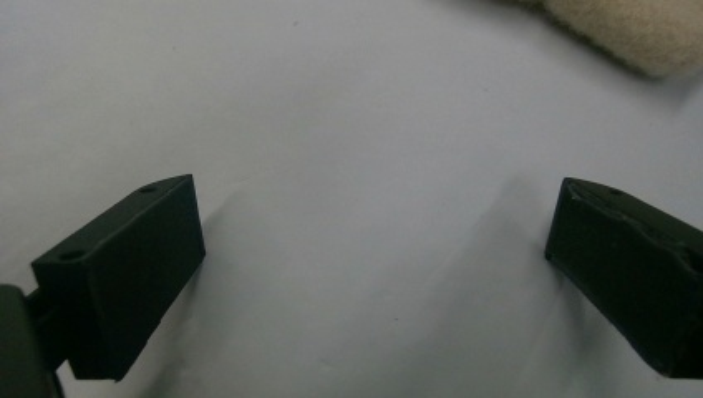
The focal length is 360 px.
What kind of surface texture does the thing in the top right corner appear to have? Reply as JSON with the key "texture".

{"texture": "soft and fuzzy"}

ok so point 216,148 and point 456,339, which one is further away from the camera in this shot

point 216,148

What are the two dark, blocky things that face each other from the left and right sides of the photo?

The gripper's fingers

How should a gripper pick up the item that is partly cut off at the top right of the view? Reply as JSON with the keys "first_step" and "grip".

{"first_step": "move toward the top right so the whole item comes into view", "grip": "close gently around it, since it looks soft"}

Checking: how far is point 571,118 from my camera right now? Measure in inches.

4.7 in

